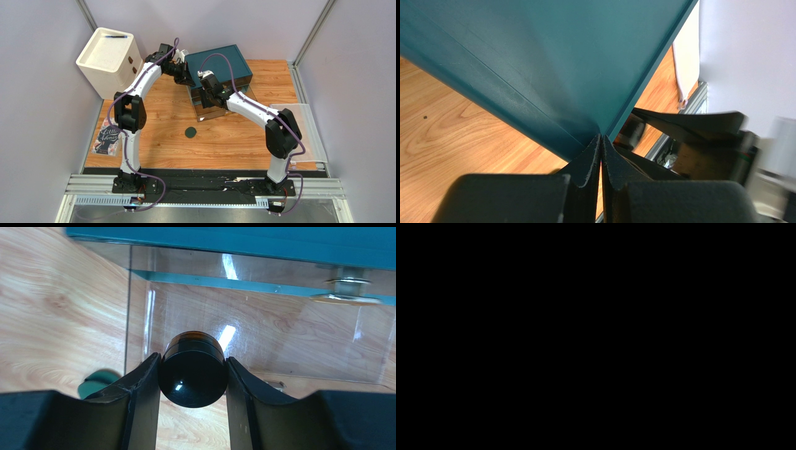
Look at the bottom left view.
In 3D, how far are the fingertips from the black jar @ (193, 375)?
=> approximately 2.4 centimeters
